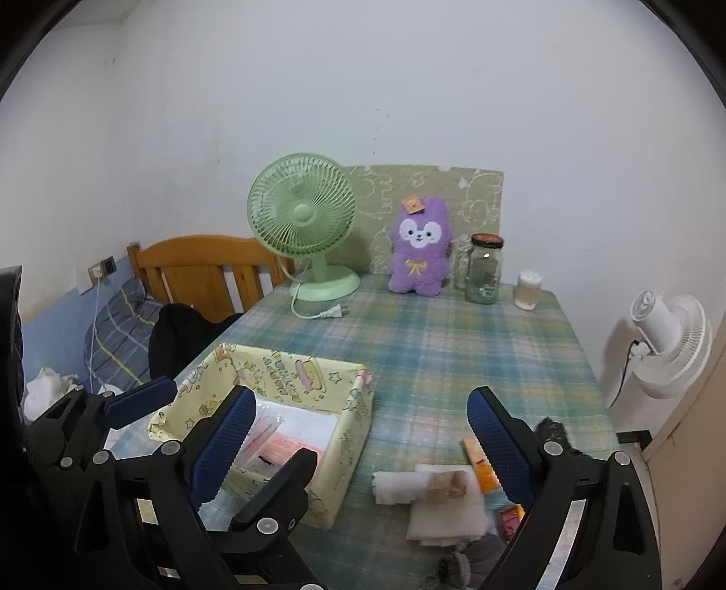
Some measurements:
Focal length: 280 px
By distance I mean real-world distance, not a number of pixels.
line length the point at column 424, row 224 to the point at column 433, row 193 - 10 cm
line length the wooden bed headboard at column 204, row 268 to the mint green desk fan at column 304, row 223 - 61 cm
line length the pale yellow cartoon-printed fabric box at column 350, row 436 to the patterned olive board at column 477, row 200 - 58 cm
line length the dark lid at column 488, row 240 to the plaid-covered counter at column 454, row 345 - 23 cm
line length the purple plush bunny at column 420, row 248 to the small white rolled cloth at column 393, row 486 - 47 cm
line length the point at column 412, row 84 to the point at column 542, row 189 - 38 cm
